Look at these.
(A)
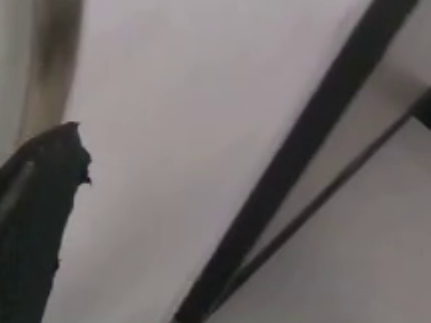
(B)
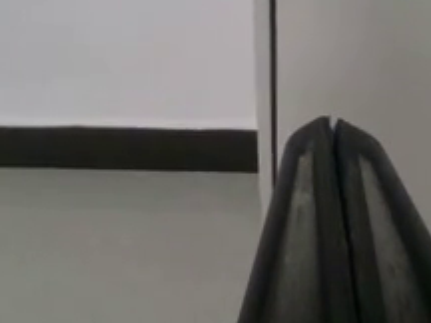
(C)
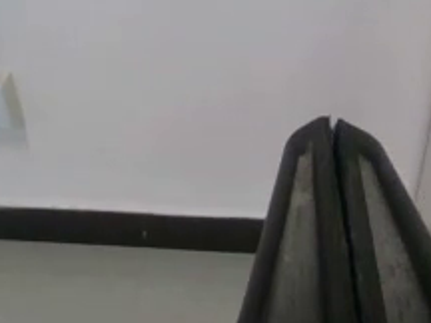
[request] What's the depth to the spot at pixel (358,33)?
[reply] About 0.648 m.
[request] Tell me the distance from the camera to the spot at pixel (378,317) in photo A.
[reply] About 0.926 m.
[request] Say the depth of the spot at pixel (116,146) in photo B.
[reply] About 0.700 m.
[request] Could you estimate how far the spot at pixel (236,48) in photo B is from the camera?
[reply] About 0.615 m.
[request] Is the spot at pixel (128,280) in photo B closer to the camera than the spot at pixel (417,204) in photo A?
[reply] Yep.
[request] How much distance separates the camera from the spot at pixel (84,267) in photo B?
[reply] About 0.654 m.
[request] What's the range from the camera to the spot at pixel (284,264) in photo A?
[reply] About 0.915 m.
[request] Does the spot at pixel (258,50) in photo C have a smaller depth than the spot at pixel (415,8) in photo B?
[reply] Nope.
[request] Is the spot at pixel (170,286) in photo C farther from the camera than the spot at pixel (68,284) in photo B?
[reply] Yep.
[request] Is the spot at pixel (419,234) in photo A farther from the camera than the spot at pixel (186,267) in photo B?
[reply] Yep.
